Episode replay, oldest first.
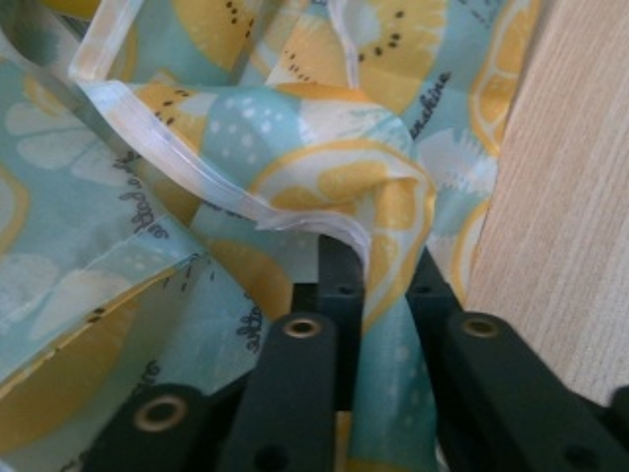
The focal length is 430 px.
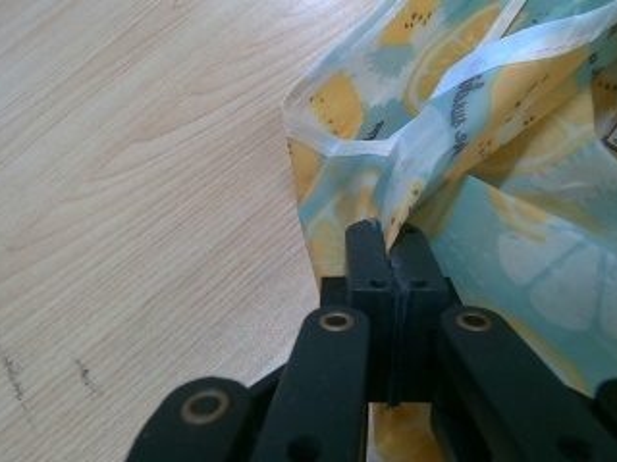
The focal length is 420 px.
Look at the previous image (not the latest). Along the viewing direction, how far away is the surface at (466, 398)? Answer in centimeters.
5.9 cm
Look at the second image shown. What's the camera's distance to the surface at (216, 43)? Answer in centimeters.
18.6 cm
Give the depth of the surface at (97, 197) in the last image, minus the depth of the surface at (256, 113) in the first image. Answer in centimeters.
8.2 cm
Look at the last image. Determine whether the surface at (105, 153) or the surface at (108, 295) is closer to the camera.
The surface at (108, 295)
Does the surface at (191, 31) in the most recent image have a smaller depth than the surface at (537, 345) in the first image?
Nope
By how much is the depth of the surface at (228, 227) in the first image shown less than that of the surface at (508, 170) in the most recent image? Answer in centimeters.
2.0 cm
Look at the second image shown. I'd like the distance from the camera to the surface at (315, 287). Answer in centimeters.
13.3 cm
